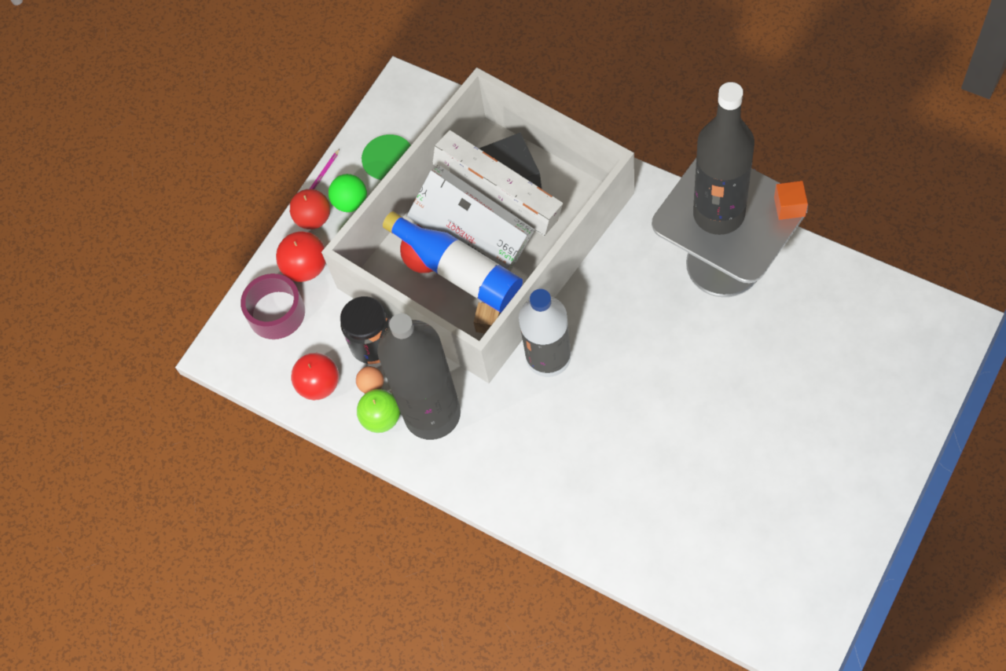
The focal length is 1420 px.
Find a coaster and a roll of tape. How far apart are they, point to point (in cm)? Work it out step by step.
Coaster: pixel (383, 155), depth ≈ 234.8 cm
Roll of tape: pixel (264, 289), depth ≈ 224.1 cm
Difference in the image plane ≈ 28.8 cm
Depth difference = 234.8 - 224.1 = 10.7 cm
Distance = √(difference in the image plane² + depth difference²) = √(28.8² + 10.7²) = 30.7 cm
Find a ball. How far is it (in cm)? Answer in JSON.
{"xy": [347, 192], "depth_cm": 225.9}
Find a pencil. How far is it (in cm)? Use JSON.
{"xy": [324, 170], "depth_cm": 234.0}
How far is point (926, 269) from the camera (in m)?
3.143
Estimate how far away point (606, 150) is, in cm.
219.4
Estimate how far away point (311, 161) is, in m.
3.410
